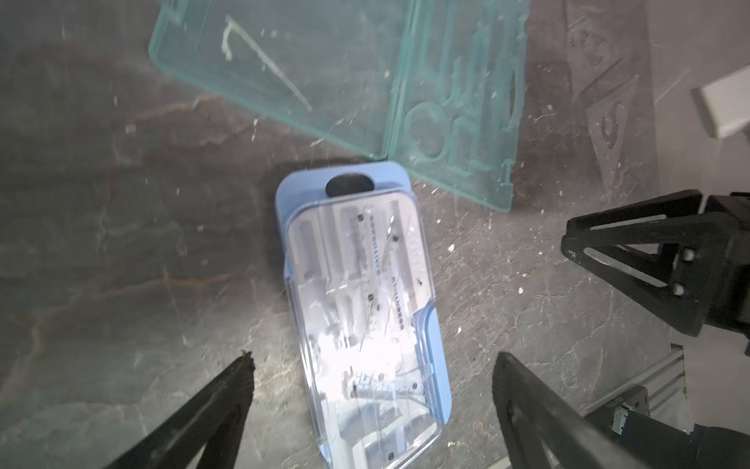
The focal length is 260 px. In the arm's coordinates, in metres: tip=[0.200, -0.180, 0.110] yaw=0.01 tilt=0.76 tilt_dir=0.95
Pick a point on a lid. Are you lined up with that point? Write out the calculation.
Lid: pixel (397, 79)
Going straight down, the gripper lands at: (313, 326)
Error right in the picture ≈ 0.070 m
Error up in the picture ≈ 0.180 m
Picture right, in the arm's axes = (cos(yaw), sin(yaw)) = (cos(0.01), sin(0.01)) = (1.000, 0.010)
Picture up, in the arm's axes = (-sin(yaw), cos(yaw)) = (-0.010, 1.000)
Move = error right · picture right + error up · picture up = 0.070 · (1.000, 0.010) + 0.180 · (-0.010, 1.000) = (0.068, 0.181) m
Goal = tip + move = (0.200, -0.180) + (0.068, 0.181) = (0.268, 0.001) m
Distance to move = √(0.068² + 0.181²) = 0.193 m
Lined up (within 0.02 m)? 0.193 ≥ 0.02, so no
